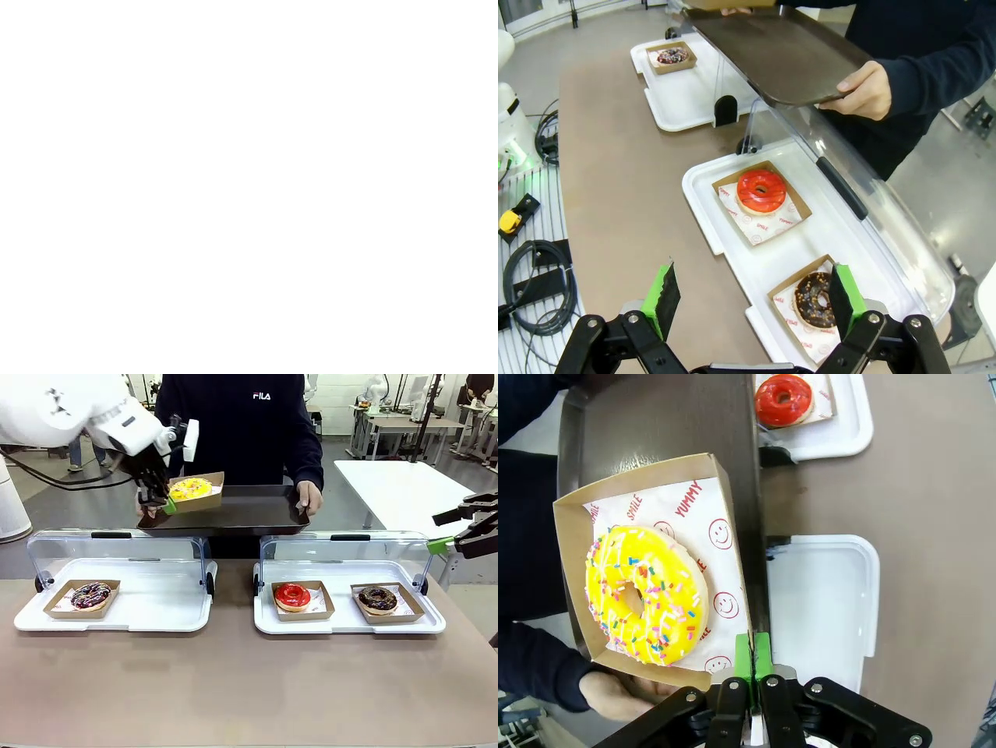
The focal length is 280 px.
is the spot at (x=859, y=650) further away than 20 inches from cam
nope
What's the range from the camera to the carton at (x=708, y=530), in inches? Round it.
7 inches
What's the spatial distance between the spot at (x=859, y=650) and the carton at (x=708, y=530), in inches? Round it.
13 inches
